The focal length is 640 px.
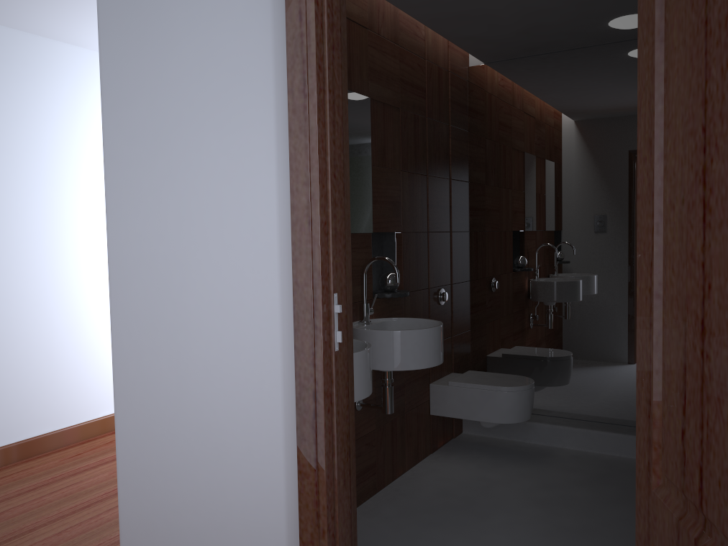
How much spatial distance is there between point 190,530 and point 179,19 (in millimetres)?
1415

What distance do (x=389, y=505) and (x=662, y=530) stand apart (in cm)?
211

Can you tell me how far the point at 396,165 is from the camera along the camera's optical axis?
326 cm

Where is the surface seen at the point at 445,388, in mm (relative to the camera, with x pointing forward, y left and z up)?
(3571, -457, -648)

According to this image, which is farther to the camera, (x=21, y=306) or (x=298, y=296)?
(x=21, y=306)

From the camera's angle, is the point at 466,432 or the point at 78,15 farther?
the point at 466,432

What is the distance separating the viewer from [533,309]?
3924 mm

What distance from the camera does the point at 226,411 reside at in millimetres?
1713

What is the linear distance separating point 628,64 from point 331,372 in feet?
9.64

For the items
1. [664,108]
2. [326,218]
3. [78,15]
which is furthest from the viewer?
[78,15]

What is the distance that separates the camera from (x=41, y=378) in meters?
3.80

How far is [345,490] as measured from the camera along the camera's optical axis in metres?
1.56

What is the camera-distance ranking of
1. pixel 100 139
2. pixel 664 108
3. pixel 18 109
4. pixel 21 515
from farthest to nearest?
pixel 100 139 > pixel 18 109 > pixel 21 515 > pixel 664 108

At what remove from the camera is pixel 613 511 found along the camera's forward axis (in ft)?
9.42

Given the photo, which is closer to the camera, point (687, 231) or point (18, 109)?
point (687, 231)

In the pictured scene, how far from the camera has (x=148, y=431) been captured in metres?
1.88

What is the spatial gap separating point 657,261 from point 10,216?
3.61m

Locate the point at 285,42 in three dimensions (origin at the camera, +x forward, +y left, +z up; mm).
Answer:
(1541, 189, 558)

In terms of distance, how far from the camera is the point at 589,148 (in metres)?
3.70

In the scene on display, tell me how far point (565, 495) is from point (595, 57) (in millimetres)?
2402

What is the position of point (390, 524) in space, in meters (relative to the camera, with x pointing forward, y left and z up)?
(2.78, -0.12, -1.10)

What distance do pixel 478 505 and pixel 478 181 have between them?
200 centimetres

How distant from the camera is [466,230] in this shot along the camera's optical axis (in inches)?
160
